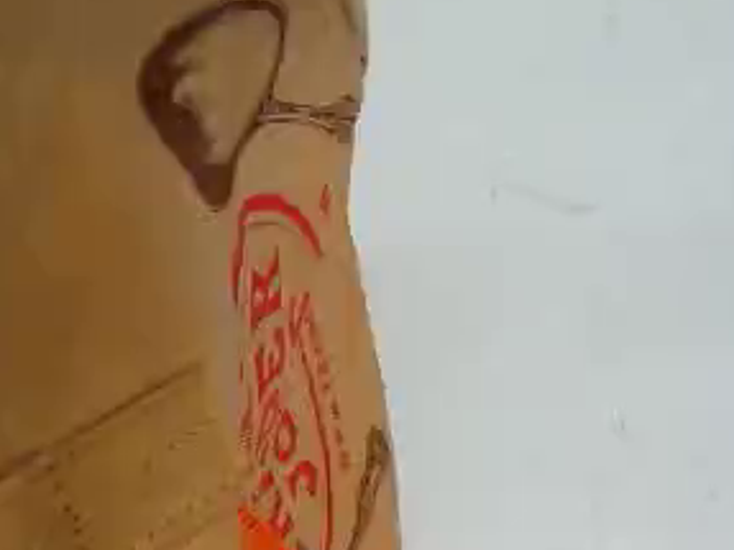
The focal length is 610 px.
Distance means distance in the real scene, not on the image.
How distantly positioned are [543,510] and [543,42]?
1.220 feet

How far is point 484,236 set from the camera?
1.736ft

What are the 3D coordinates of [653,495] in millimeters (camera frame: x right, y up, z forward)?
(257, -200, 581)

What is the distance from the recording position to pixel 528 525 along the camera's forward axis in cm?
54.4

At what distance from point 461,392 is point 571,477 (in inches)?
5.23

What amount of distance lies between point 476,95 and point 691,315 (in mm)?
262

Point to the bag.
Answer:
(106, 285)

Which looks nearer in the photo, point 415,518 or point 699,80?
point 415,518

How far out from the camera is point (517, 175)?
536mm

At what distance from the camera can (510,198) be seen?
21.06 inches

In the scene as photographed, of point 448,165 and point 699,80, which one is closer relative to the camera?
point 448,165

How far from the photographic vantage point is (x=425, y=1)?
0.513m

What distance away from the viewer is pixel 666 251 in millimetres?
577

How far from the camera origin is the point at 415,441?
1.682ft

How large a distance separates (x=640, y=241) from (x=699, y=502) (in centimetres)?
24.7

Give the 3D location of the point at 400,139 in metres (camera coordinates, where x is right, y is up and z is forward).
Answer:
(0.020, 0.096, 0.508)

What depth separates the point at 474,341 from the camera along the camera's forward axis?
20.77 inches
